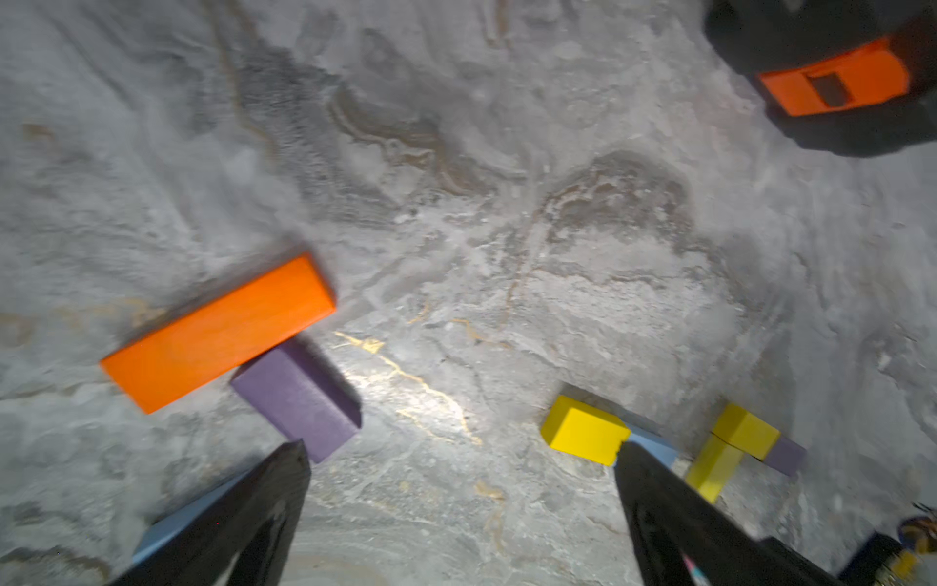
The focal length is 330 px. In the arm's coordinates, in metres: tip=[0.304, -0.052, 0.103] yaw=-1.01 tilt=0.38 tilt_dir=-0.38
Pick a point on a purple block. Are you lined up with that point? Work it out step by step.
Purple block: pixel (288, 387)
Where the gripper would land: (409, 332)
Error right in the picture ≈ -0.061 m
Error up in the picture ≈ -0.014 m
Picture right, in the arm's axes = (cos(yaw), sin(yaw)) = (cos(-1.01), sin(-1.01)) = (0.532, -0.847)
Picture up, in the arm's axes = (-sin(yaw), cos(yaw)) = (0.847, 0.532)
Move = error right · picture right + error up · picture up = -0.061 · (0.532, -0.847) + (-0.014) · (0.847, 0.532) = (-0.044, 0.044) m
New position = tip + move = (0.304, -0.052) + (-0.044, 0.044) = (0.260, -0.008) m
Length of the move = √((-0.044)² + 0.044²) = 0.062 m
Lined up (within 0.02 m)? 0.062 ≥ 0.02, so no
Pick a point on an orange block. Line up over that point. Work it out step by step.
Orange block: pixel (265, 312)
Where the gripper would land: (409, 332)
Error right in the picture ≈ -0.065 m
Error up in the picture ≈ 0.023 m
Picture right, in the arm's axes = (cos(yaw), sin(yaw)) = (cos(-1.01), sin(-1.01)) = (0.532, -0.847)
Picture up, in the arm's axes = (-sin(yaw), cos(yaw)) = (0.847, 0.532)
Move = error right · picture right + error up · picture up = -0.065 · (0.532, -0.847) + 0.023 · (0.847, 0.532) = (-0.015, 0.067) m
New position = tip + move = (0.304, -0.052) + (-0.015, 0.067) = (0.289, 0.015) m
Length of the move = √((-0.015)² + 0.067²) = 0.069 m
Already lined up (within 0.02 m)? 0.069 ≥ 0.02, so no
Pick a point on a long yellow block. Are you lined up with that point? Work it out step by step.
Long yellow block: pixel (580, 430)
Where the gripper would land: (409, 332)
Error right in the picture ≈ 0.109 m
Error up in the picture ≈ -0.073 m
Picture right, in the arm's axes = (cos(yaw), sin(yaw)) = (cos(-1.01), sin(-1.01)) = (0.532, -0.847)
Picture up, in the arm's axes = (-sin(yaw), cos(yaw)) = (0.847, 0.532)
Move = error right · picture right + error up · picture up = 0.109 · (0.532, -0.847) + (-0.073) · (0.847, 0.532) = (-0.004, -0.131) m
New position = tip + move = (0.304, -0.052) + (-0.004, -0.131) = (0.300, -0.183) m
Length of the move = √((-0.004)² + (-0.131)²) = 0.131 m
Lined up (within 0.02 m)? 0.131 ≥ 0.02, so no
